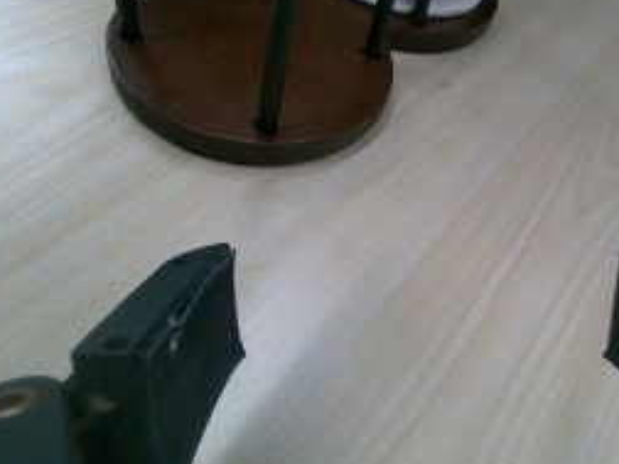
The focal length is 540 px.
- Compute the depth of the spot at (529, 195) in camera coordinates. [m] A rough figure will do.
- ~0.20 meters
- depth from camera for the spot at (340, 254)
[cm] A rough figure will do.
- ~17 centimeters
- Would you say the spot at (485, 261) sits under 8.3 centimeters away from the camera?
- no
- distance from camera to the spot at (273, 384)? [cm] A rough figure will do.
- ~15 centimeters
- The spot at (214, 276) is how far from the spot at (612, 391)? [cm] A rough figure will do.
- ~13 centimeters
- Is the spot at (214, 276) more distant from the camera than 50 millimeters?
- yes
